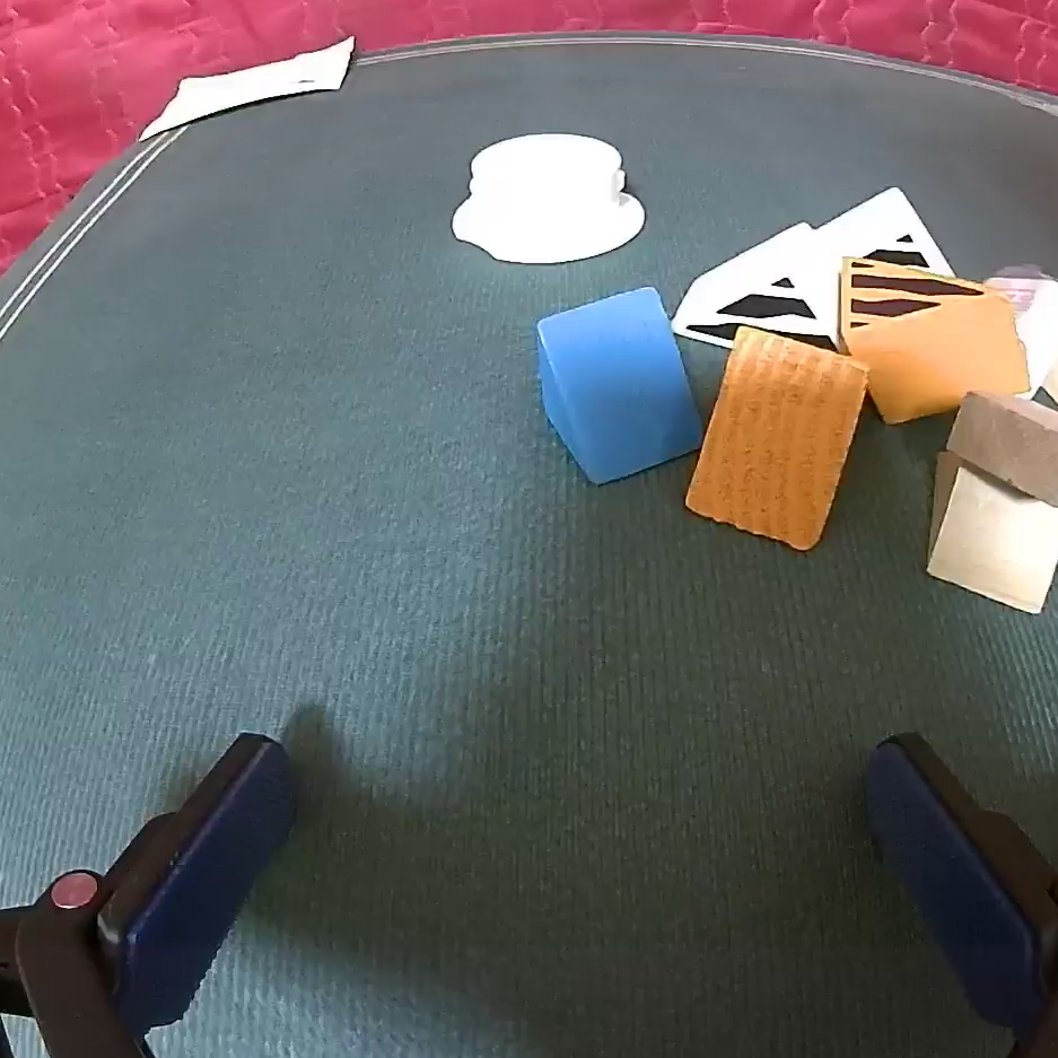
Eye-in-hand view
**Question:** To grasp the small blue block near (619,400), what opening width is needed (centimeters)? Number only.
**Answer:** 3.1

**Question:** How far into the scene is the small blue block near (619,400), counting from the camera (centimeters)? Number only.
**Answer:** 14.5

